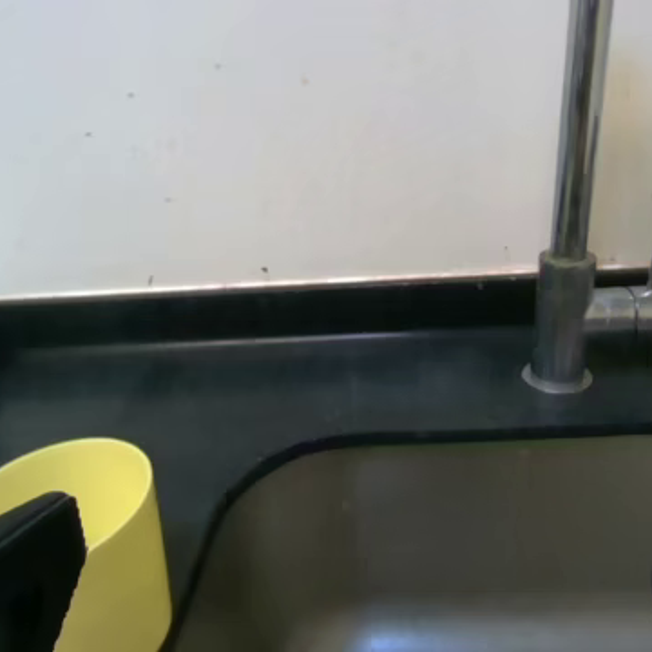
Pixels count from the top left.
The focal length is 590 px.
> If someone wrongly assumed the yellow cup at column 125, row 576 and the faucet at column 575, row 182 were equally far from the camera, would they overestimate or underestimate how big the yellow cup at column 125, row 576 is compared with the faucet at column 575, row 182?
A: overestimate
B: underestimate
A
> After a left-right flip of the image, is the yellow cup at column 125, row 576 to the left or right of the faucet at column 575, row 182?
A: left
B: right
B
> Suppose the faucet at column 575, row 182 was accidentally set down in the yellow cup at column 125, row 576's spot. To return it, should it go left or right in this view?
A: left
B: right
B
